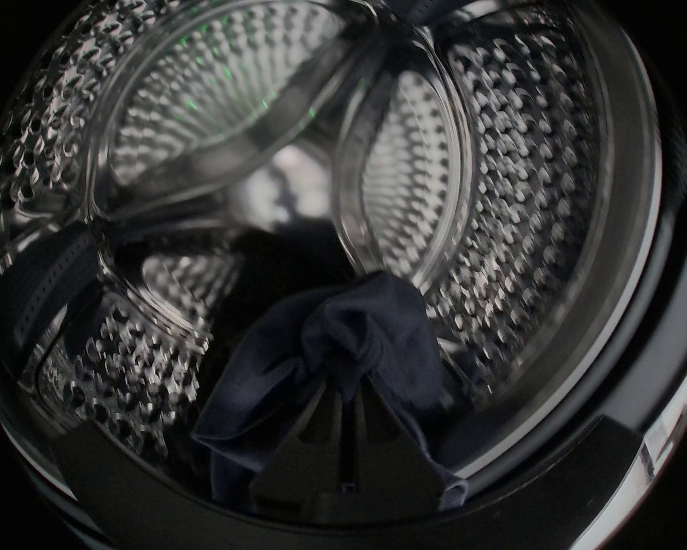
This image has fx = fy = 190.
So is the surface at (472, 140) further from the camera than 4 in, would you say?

Yes

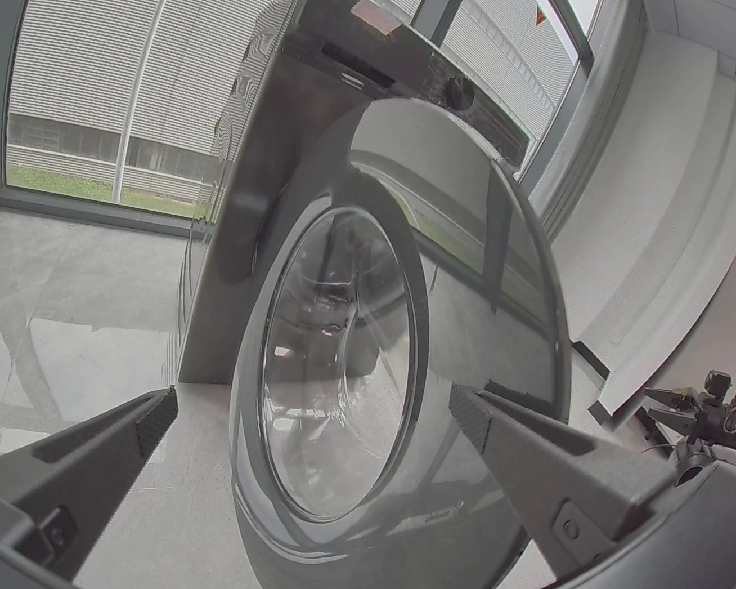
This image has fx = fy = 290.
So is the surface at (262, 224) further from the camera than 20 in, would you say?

No

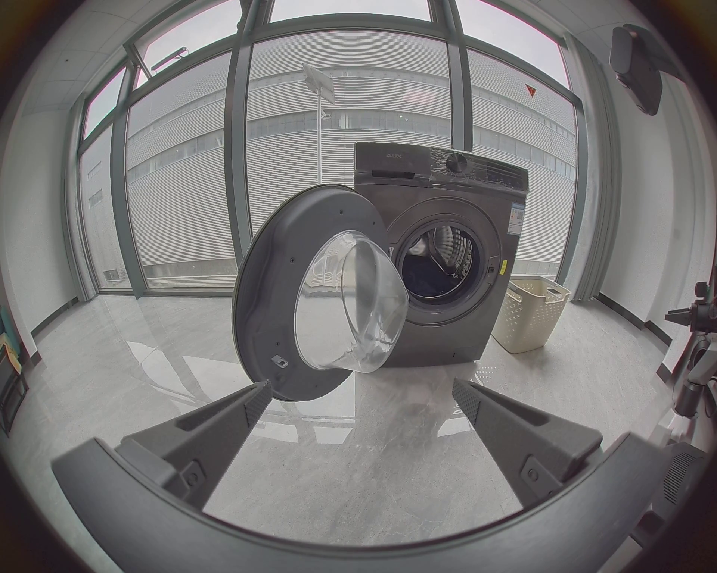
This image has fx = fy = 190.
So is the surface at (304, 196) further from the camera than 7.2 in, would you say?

Yes

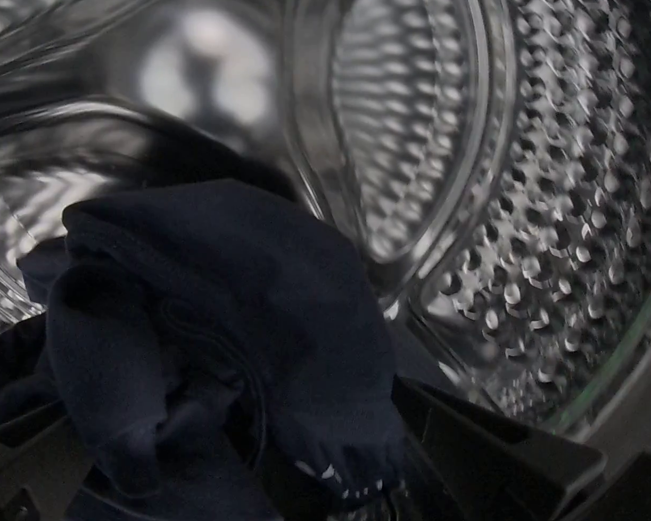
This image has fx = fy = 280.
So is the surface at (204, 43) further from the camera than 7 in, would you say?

No

